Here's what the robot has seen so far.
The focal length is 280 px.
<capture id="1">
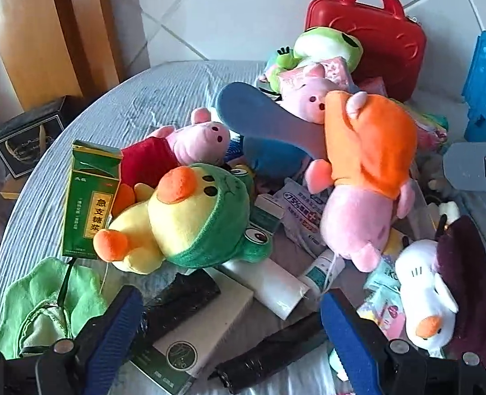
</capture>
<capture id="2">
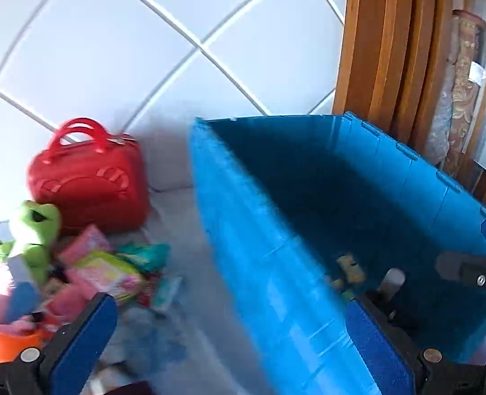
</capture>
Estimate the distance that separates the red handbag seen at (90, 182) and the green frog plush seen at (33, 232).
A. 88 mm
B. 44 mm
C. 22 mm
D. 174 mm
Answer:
D
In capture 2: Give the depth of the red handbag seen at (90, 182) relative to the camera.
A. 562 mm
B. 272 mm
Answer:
A
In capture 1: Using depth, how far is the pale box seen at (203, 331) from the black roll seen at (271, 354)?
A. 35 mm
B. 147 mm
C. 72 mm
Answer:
C
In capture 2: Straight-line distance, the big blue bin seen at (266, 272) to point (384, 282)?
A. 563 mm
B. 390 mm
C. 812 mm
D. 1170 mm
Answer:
B
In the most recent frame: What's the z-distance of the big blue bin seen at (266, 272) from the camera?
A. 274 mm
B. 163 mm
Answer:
A
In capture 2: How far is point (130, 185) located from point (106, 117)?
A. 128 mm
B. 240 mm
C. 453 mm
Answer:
B
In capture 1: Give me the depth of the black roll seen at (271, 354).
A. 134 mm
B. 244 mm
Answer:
B
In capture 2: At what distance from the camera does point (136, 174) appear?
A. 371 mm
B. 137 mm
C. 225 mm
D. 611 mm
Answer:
D
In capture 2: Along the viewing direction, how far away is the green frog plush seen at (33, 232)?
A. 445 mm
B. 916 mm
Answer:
A
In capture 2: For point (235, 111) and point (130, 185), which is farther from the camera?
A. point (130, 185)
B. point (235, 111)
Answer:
B
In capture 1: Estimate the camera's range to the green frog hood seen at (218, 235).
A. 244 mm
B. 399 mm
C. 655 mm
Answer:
A
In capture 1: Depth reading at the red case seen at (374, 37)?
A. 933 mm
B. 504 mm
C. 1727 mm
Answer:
B
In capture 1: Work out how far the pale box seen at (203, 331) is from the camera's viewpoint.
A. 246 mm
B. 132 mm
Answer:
A
